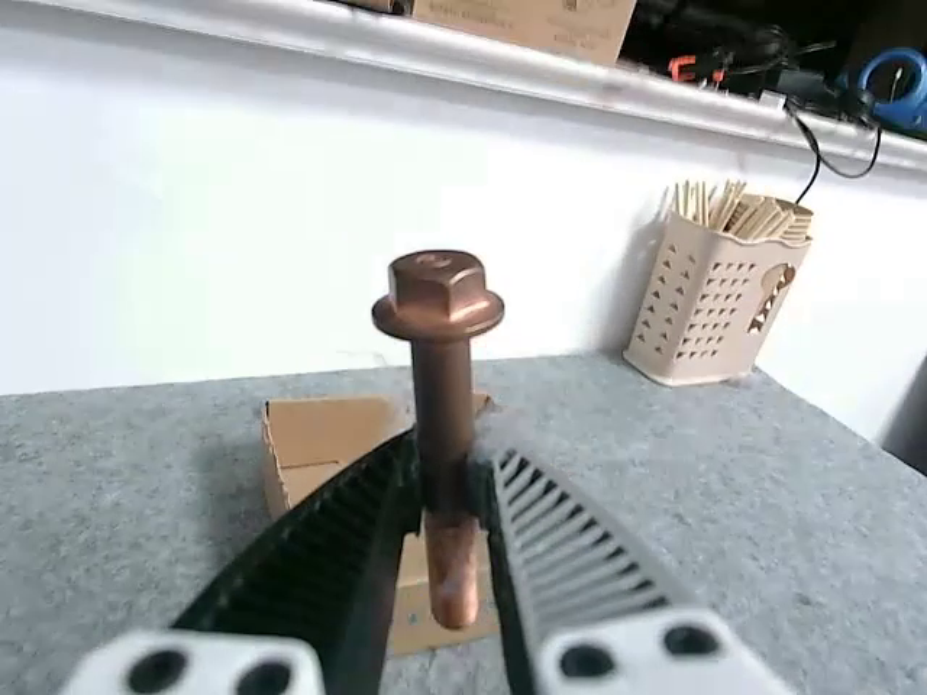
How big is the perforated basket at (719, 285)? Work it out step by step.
True span: about 15.7 cm
Opposite edges: (690, 383), (736, 239)
Span in the image = sqrt((736 - 690)^2 + (383 - 239)^2) = 151 px
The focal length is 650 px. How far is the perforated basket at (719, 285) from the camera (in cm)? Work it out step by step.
Distance from the camera = focal length * true span / span in the image = 650 * 15.7 / 151 = 67.6 cm
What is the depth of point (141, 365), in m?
0.47
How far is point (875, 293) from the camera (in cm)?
91.4
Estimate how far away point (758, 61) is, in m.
0.62
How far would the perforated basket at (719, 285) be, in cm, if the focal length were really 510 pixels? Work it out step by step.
Distance from the camera = focal length * true span / span in the image = 510 * 15.7 / 151 = 53.0 cm
